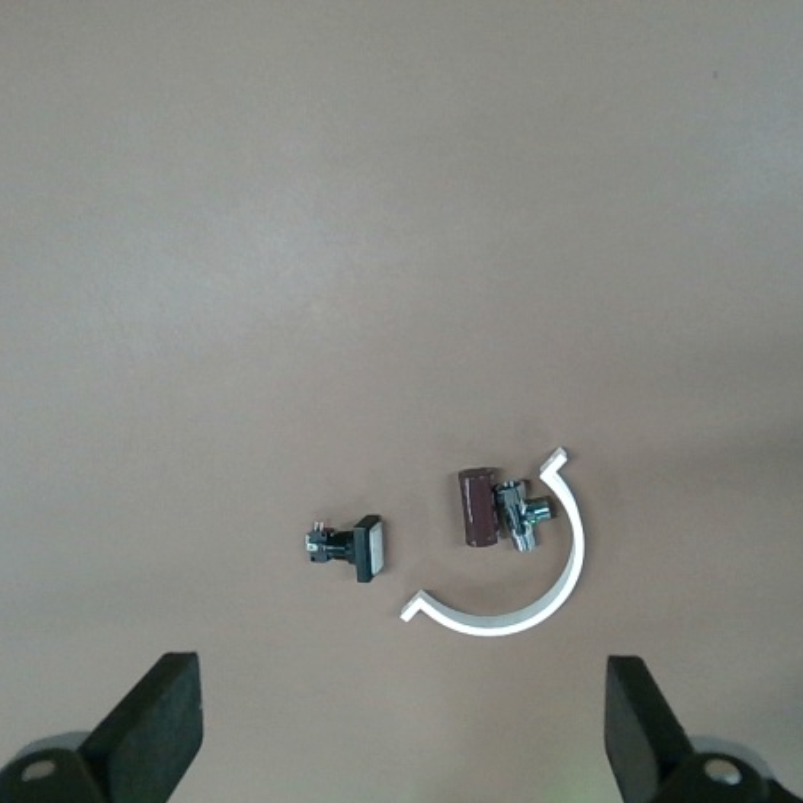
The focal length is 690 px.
**Question:** Am I to the right of the white curved strip located at (508,622), meaning I should slide left?
**Answer:** no

**Question:** How deep is the white curved strip located at (508,622) relative to the fingertips, in the gripper's pointing direction in m?
**Answer:** 0.414m

